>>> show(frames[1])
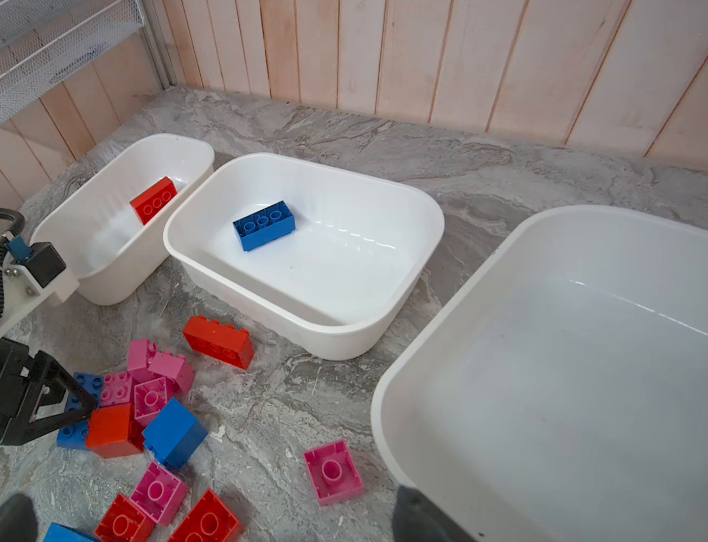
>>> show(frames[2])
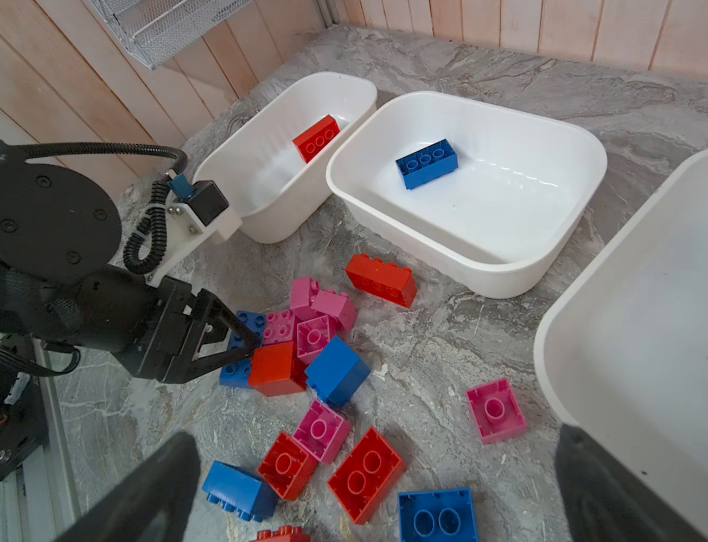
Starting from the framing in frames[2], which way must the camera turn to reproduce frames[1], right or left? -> right
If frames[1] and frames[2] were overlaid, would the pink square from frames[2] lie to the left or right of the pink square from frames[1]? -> right
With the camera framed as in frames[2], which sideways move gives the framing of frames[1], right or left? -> right
